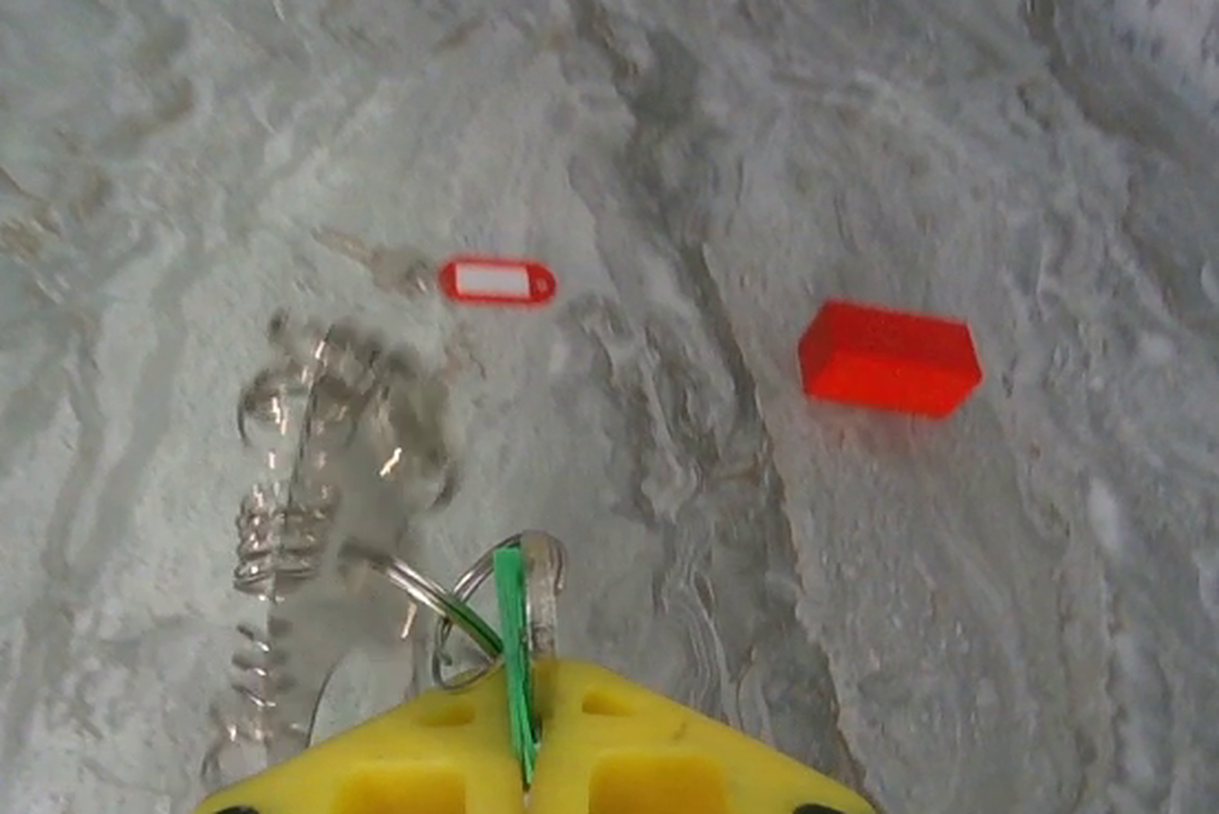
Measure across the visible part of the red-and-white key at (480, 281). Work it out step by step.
Physical span ~ 4.9 cm
Endpoints: (439, 281), (556, 281)
Apparent span = 556 - 439 = 117 px
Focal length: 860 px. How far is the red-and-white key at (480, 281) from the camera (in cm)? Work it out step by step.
Distance from the camera = focal length * physical span / apparent span = 860 * 4.9 / 117 = 36.0 cm
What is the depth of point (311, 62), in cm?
42.3
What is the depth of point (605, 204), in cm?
39.5
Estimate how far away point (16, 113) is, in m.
0.37
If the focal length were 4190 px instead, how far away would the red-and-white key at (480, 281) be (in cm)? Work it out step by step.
Distance from the camera = focal length * physical span / apparent span = 4190 * 4.9 / 117 = 175.5 cm
